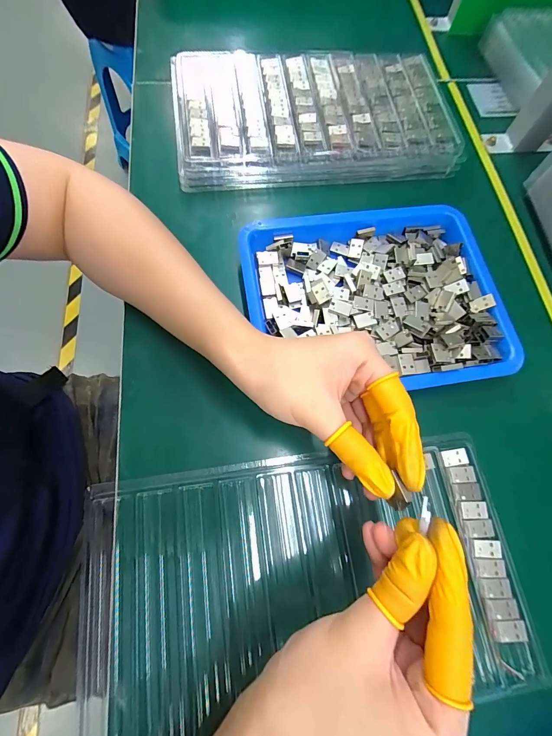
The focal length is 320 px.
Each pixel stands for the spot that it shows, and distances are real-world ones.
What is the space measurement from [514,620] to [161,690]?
23.3 cm

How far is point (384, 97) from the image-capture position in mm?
352

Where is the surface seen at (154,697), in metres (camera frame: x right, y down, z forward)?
(-0.075, 0.204, 0.200)

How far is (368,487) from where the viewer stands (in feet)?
0.570

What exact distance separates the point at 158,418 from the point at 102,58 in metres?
1.261

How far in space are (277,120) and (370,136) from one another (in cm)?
9.8

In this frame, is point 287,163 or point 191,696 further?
point 287,163

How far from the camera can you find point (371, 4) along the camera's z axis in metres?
0.505

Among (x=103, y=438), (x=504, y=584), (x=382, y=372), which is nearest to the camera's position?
(x=382, y=372)

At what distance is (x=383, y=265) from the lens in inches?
11.57

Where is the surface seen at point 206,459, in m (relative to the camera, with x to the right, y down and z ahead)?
(-0.054, 0.070, 0.248)

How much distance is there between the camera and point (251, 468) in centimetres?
24.6

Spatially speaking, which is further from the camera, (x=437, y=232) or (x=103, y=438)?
(x=103, y=438)

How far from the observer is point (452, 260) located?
0.960 ft

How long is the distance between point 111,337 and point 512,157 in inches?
64.46

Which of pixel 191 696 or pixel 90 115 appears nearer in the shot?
pixel 191 696

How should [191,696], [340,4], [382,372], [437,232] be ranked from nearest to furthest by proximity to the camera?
[382,372] < [191,696] < [437,232] < [340,4]

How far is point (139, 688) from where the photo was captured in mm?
202

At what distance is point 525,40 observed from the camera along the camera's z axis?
40.5cm

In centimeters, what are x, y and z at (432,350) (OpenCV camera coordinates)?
(12.5, -1.4, 25.8)

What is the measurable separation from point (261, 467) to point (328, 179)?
0.297 m

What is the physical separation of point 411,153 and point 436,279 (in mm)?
148

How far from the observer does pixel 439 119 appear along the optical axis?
342 millimetres
